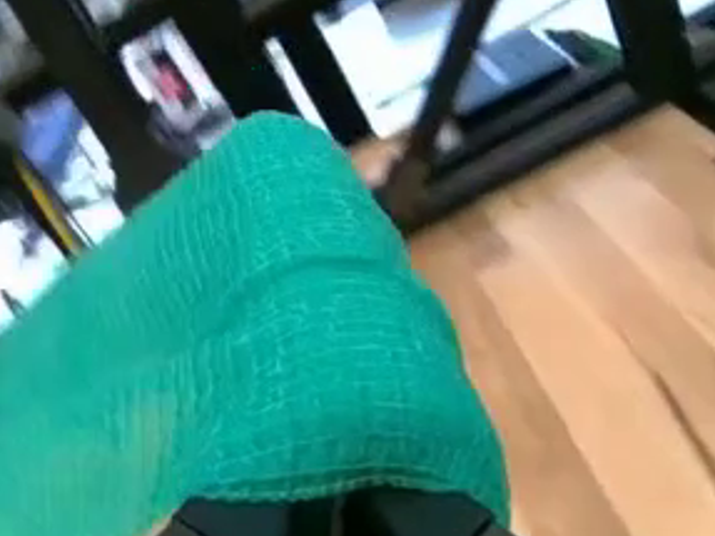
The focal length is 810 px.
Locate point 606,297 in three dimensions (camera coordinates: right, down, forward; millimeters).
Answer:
(152, 20, 535)

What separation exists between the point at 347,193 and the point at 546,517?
34.9 cm

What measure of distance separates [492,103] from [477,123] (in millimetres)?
21

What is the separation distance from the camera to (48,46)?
54.7 centimetres

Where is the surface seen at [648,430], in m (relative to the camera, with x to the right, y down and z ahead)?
(0.151, 0.087, 0.450)

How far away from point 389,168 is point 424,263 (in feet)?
0.265

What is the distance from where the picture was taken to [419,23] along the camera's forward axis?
3.287m

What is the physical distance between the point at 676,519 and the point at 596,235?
226mm

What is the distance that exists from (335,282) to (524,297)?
0.472 m

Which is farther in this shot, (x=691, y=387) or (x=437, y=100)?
(x=437, y=100)

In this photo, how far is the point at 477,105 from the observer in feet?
2.378

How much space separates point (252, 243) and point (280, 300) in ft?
0.060

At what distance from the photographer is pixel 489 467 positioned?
0.091 meters

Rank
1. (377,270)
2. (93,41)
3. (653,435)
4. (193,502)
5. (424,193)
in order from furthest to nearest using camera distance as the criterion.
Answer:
1. (424,193)
2. (93,41)
3. (653,435)
4. (377,270)
5. (193,502)

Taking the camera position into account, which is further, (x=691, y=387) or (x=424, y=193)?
(x=424, y=193)

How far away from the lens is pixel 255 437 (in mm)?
85

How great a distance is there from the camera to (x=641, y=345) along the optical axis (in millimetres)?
494

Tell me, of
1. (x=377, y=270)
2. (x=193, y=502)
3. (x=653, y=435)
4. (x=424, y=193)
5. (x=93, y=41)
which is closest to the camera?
(x=193, y=502)

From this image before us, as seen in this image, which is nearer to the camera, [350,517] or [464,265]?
[350,517]

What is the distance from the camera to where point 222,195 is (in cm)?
13.4

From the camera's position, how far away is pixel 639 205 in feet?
1.924

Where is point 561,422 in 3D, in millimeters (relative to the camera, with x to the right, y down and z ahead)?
(113, 88, 476)

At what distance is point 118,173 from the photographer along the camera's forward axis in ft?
1.958
